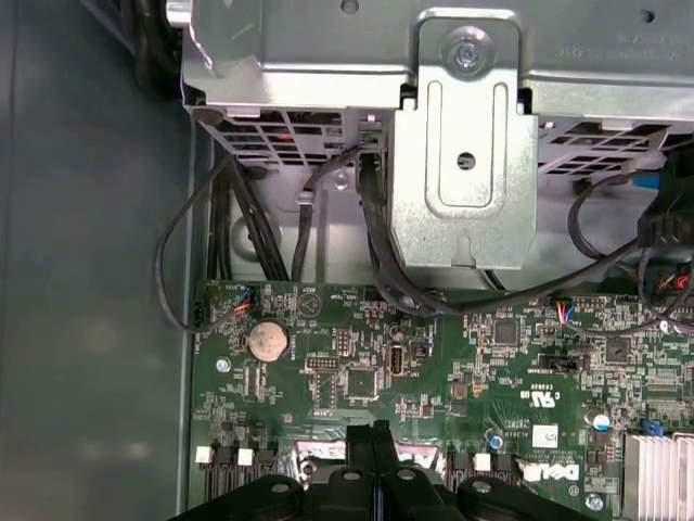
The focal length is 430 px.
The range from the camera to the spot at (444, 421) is 222 mm.
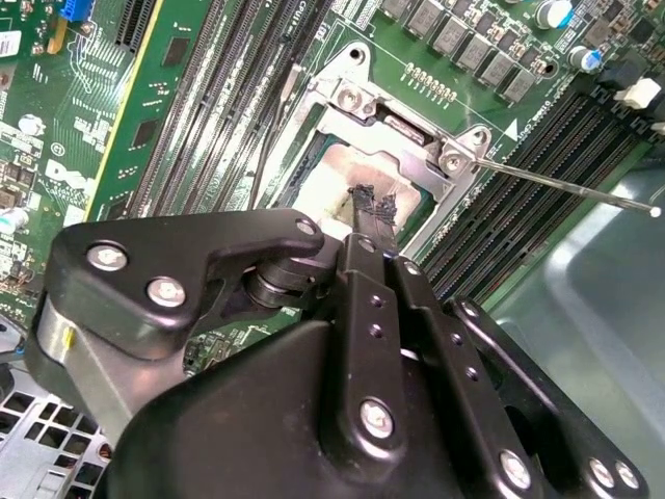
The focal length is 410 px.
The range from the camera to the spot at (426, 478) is 65 mm.
